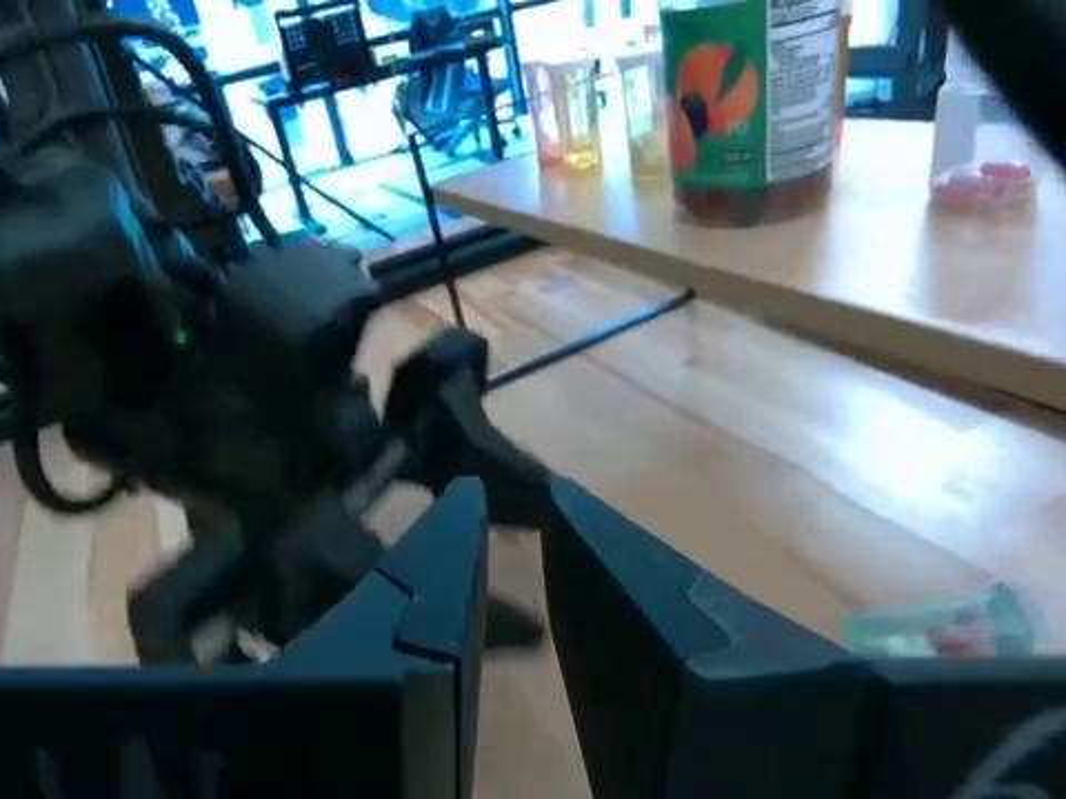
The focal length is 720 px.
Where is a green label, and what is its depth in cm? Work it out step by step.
Position in the image: (716, 36)
Endpoints: (669, 94), (762, 94)
Apparent span = 762 - 669 = 93 px
Physical span ≈ 3.5 cm
Distance from the camera = focal length * physical span / apparent span = 720 * 3.5 / 93 = 27.1 cm
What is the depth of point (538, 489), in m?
0.257
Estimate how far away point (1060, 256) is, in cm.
21.1
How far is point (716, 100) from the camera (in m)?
0.264
